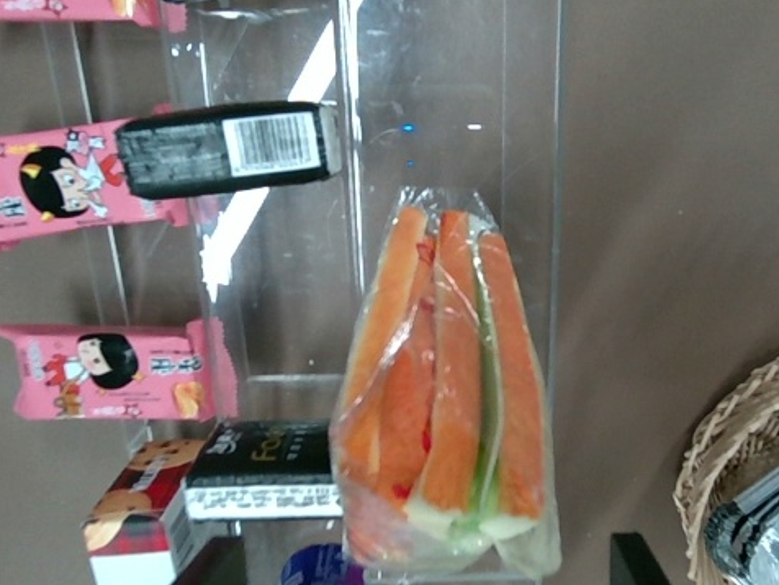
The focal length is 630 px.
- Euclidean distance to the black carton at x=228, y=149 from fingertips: 0.16 m
